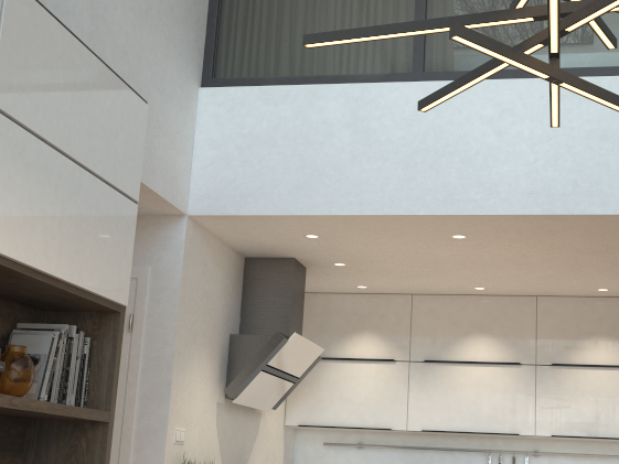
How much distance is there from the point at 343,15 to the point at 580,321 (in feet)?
8.91

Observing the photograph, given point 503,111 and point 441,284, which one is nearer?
point 503,111

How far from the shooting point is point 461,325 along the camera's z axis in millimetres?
6664

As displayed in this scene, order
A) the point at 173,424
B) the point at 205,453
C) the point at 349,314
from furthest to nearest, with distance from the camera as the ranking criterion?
the point at 349,314
the point at 205,453
the point at 173,424

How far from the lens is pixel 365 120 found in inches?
195

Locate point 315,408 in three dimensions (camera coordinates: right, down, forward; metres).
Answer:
(0.04, 1.23, 6.77)

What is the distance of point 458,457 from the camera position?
6.76 m

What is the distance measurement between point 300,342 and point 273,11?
74.2 inches

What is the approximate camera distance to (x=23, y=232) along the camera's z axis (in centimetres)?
291

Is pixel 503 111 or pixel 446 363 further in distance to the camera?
pixel 446 363

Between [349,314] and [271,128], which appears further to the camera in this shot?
[349,314]

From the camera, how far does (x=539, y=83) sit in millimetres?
4790

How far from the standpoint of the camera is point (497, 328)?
6598 mm

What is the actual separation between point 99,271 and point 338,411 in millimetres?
3646

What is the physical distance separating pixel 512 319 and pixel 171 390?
8.85ft

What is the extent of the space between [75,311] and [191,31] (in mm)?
2036

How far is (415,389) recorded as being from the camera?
21.8 ft

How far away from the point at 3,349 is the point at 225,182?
188 cm

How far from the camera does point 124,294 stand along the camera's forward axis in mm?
3555

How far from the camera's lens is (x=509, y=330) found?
6.58m

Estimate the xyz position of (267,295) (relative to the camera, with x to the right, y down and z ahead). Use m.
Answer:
(-0.25, 0.38, 5.88)

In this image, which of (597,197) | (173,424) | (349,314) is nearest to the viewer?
(597,197)

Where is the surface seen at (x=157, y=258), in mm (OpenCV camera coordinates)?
(-774, 137, 5052)
